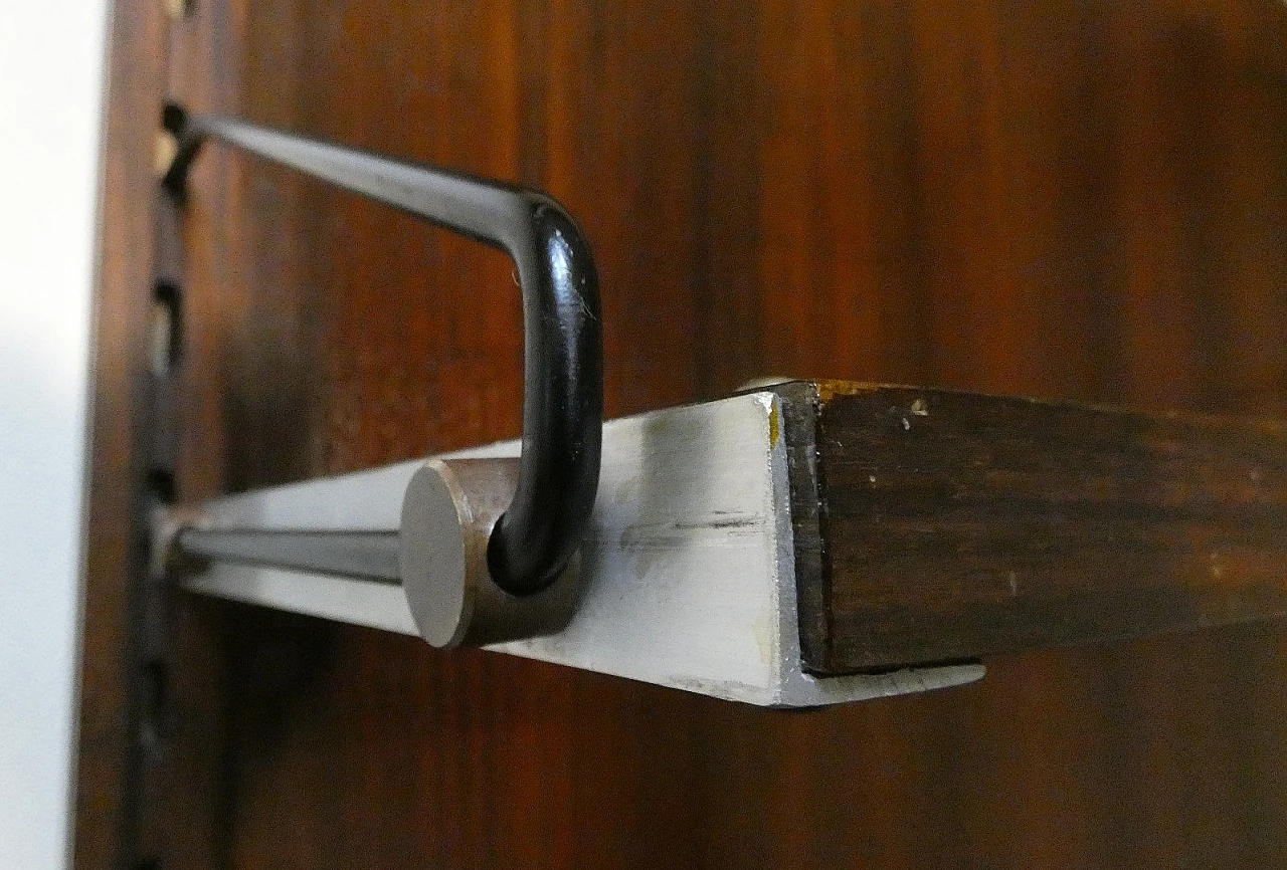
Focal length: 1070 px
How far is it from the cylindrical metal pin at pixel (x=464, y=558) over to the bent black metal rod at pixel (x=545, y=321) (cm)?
2.2 cm.
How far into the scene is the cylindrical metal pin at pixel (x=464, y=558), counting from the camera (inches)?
3.8 in.
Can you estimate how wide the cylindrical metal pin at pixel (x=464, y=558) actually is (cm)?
1.6 cm.
